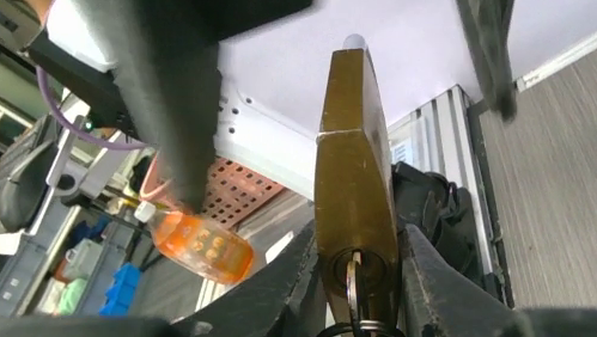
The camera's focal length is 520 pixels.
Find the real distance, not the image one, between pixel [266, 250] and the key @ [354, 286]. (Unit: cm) about 80.6 cm
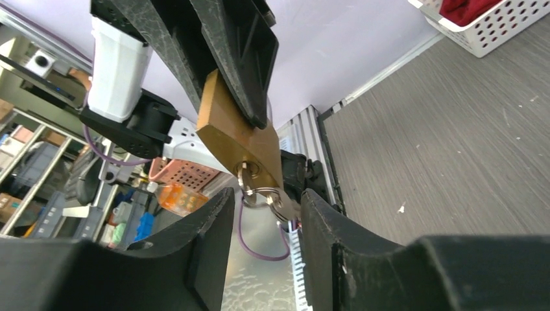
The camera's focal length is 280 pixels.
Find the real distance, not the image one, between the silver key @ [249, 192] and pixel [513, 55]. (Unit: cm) about 54.7 cm
